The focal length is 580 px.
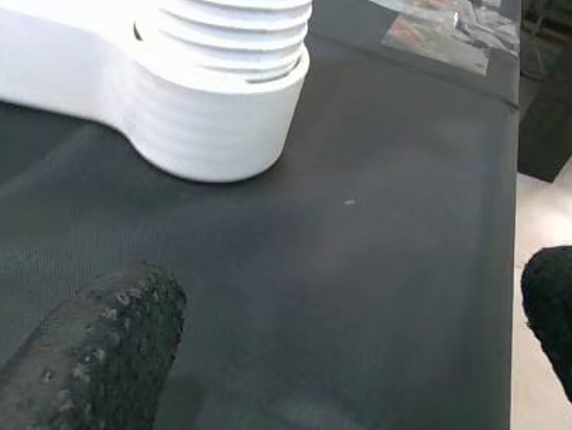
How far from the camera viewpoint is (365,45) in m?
0.30

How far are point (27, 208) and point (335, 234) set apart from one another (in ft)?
0.30

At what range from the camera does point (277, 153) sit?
204 mm

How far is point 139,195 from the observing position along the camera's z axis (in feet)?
0.60

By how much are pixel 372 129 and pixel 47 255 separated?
13.7 centimetres

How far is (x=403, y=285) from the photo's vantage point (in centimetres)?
17.5

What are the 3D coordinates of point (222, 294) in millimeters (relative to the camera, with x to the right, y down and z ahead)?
(-17, 22, 160)

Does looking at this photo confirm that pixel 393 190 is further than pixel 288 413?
Yes

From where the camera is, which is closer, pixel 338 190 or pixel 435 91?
pixel 338 190

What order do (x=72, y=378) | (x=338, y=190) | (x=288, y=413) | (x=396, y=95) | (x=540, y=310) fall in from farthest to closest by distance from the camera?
(x=396, y=95) > (x=338, y=190) > (x=288, y=413) > (x=540, y=310) > (x=72, y=378)

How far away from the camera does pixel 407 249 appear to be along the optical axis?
0.615ft

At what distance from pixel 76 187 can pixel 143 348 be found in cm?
11.3

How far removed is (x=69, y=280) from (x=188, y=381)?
0.04 m

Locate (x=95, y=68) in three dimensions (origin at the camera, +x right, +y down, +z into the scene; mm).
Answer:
(-60, -46, 186)

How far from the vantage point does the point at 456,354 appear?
0.16 m

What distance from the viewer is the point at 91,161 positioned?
0.626 ft

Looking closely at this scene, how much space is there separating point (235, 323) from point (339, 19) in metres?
0.22

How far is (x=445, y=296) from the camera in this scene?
0.572 feet

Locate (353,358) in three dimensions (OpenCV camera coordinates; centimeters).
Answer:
(1.8, 3.8, 15.1)

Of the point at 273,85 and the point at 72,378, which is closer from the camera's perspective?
the point at 72,378

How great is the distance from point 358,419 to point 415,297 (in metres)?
0.05

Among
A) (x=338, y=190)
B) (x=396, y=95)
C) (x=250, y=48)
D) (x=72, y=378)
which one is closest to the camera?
(x=72, y=378)

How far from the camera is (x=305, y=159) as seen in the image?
0.21m
